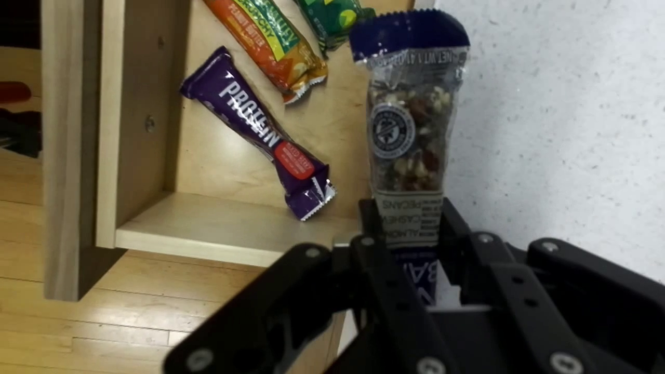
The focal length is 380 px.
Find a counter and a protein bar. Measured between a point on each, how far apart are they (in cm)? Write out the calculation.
Counter: at (545, 129), depth ≈ 18.6 cm
Protein bar: at (256, 128), depth ≈ 29.7 cm
Gap in the image plane ≈ 16.6 cm
Depth gap = 29.7 - 18.6 = 11.1 cm
Total distance = √(gap in the image plane² + depth gap²) = √(16.6² + 11.1²) = 20.0 cm
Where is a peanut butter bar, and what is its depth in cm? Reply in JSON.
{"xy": [270, 43], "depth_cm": 28.6}
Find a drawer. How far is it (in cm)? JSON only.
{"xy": [217, 167], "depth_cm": 33.2}
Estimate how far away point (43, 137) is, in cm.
20.6
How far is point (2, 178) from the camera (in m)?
1.002
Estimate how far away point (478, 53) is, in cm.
17.3
